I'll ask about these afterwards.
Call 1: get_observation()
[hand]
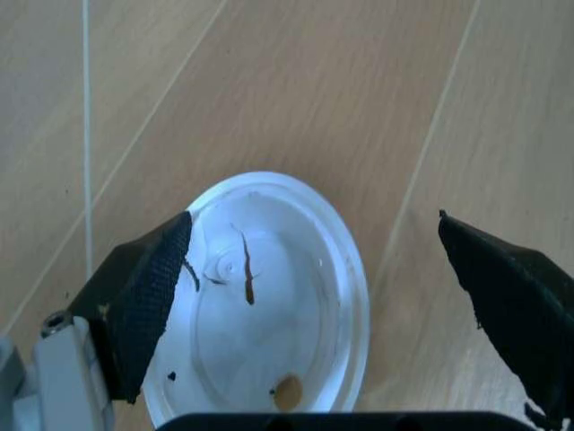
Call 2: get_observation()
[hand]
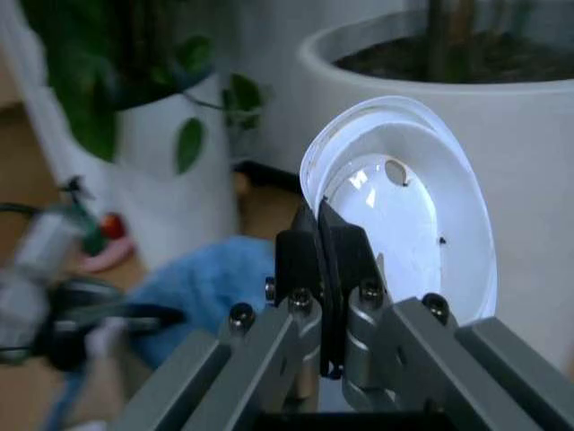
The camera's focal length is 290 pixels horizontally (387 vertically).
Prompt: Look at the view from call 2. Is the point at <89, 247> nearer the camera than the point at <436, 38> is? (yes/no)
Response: No

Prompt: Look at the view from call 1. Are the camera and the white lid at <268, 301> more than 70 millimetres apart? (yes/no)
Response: Yes

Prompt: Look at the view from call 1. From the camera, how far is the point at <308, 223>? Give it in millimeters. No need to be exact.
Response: 123

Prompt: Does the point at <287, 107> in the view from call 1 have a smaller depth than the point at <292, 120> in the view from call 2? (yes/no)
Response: Yes

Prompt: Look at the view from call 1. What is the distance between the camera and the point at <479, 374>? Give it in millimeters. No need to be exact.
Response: 124

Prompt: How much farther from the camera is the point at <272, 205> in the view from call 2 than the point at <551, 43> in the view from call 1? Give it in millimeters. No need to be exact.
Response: 939

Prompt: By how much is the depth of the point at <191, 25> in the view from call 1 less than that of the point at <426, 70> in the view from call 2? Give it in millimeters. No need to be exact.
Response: 212

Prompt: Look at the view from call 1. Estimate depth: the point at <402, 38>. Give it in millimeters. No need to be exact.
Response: 167

